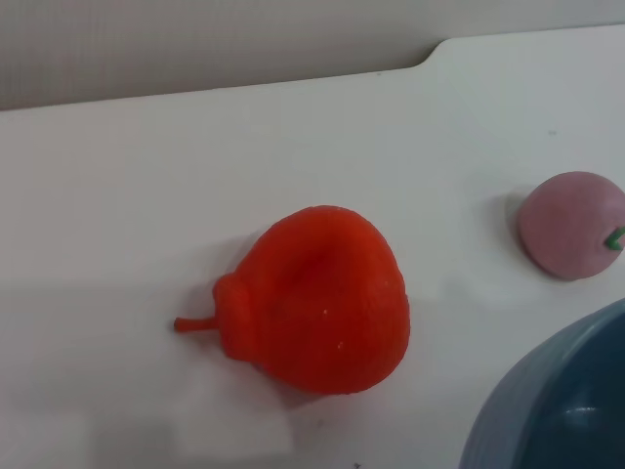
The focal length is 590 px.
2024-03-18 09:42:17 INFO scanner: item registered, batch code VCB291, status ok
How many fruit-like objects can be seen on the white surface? Two
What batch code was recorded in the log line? VCB291
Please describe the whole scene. A bright red, pear-shaped toy fruit lies on its side on a white surface. A round pink fruit-like object with a bit of green sits at the right, above part of a blue-grey rounded object that looks like a bowl. A plain greyish area runs along the top.
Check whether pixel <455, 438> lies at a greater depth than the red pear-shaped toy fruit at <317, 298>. Yes.
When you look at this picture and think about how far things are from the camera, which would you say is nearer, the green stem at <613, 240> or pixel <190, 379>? Of pixel <190, 379> and the green stem at <613, 240>, the one nearer the lens is pixel <190, 379>.
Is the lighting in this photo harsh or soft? Soft and fairly dim
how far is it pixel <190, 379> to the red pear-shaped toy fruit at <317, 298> Straight-line distance, pixel <190, 379> to the red pear-shaped toy fruit at <317, 298>: 7.1 cm.
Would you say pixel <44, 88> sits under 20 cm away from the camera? No.
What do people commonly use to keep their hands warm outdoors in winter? Gloves or mittens
